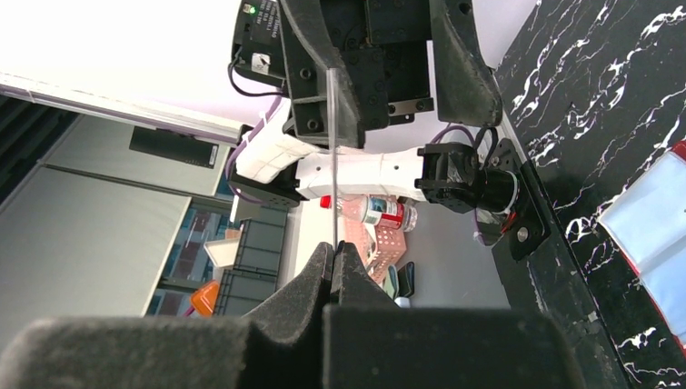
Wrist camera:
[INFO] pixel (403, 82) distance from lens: 26 cm
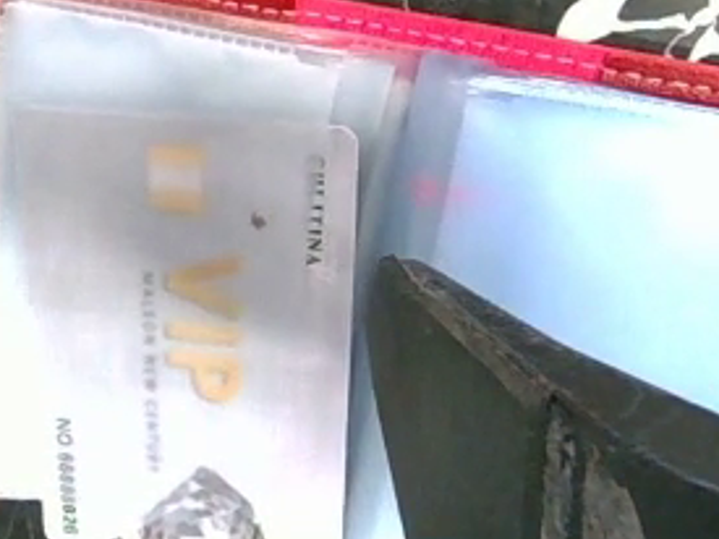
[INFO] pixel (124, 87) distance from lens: 17 cm
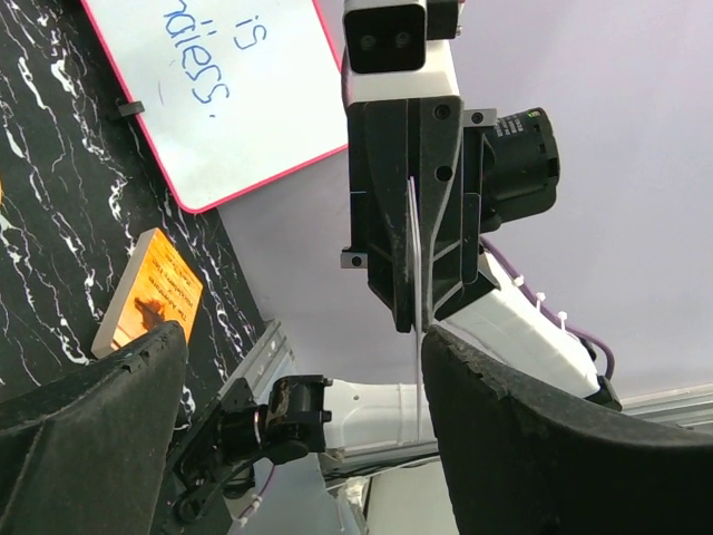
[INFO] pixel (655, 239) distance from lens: 73 cm
